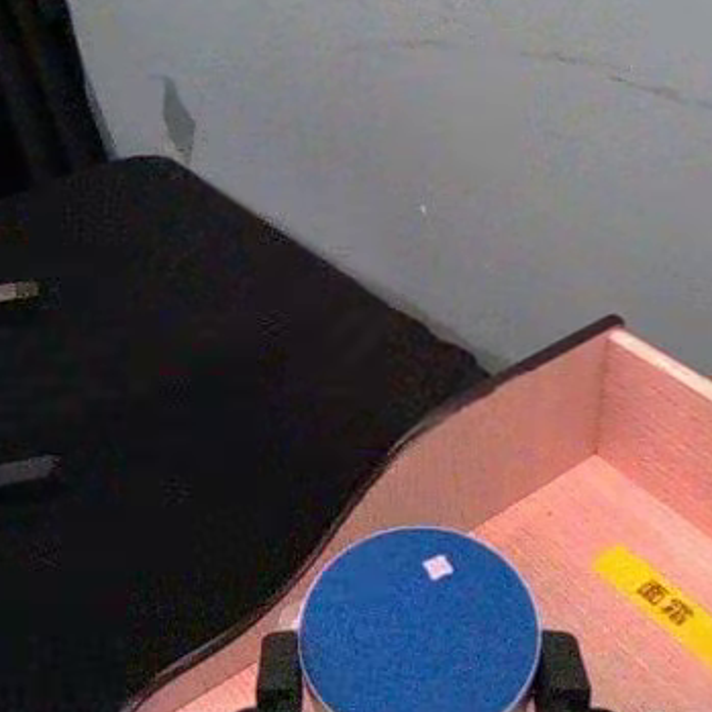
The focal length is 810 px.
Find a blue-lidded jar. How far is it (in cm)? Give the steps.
Pixel: (421, 631)
Edges: (300, 653), (539, 653)
Size in pixels = 539 - 300 = 239 px
Actual size ~ 4.4 cm
Depth = focal length * actual size / size in pixels = 810 * 4.4 / 239 = 14.9 cm
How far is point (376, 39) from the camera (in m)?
0.416
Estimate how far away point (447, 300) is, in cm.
48.2
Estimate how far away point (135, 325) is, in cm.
53.7
